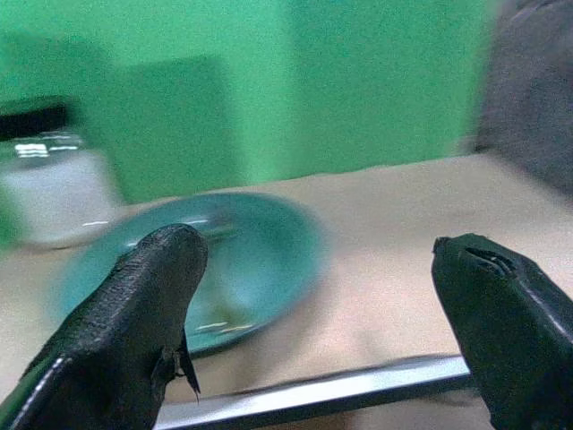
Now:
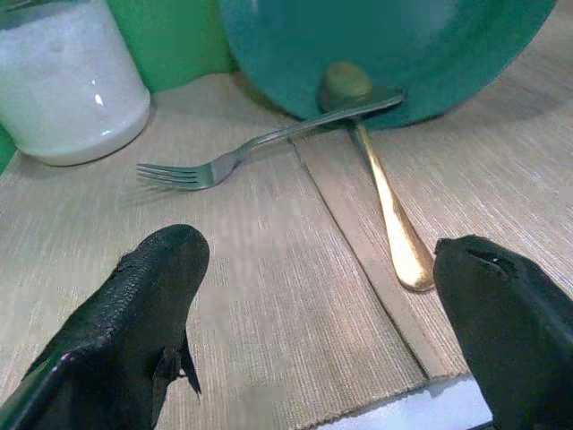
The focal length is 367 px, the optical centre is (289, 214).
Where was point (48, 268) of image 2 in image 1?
[12, 307]
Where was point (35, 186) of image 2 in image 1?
[27, 256]
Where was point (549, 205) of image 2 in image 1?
[314, 303]
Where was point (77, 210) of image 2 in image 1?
[46, 274]
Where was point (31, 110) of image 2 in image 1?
[39, 209]
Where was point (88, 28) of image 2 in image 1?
[88, 166]
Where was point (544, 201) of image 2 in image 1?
[313, 301]
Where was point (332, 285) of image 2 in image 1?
hidden
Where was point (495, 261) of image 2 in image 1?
on the gripper
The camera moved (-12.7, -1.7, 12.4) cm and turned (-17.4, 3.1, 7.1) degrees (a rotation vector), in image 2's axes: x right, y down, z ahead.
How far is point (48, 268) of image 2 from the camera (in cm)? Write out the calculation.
In image 1: (12, 307)
Lens distortion: small
Without the rotation = (12, 307) rotated by (17.4, -3.1, -7.1) degrees = (0, 230)
Disparity in x = 0 - 48 = -48 px
Pixels from centre = 0 - 289 = -289 px
Depth = (focal length · move right - pixels from centre · move ahead) / disparity = (367 · (-12.7) - (-289) · 12.4) / (-48) = (-4660.9 - (-3583.6)) / (-48) = -1077.3 / (-48) = 22.4 cm
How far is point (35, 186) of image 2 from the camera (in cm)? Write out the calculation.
In image 1: (27, 256)
Lens distortion: small
Without the rotation = (27, 256) rotated by (17.4, -3.1, -7.1) degrees = (-3, 178)
Disparity in x = -3 - 35 = -38 px
Pixels from centre = -3 - 289 = -292 px
Depth = (focal length · move right - pixels from centre · move ahead) / disparity = (367 · (-12.7) - (-292) · 12.4) / (-38) = (-4660.9 - (-3620.8)) / (-38) = -1040.1 / (-38) = 27.4 cm
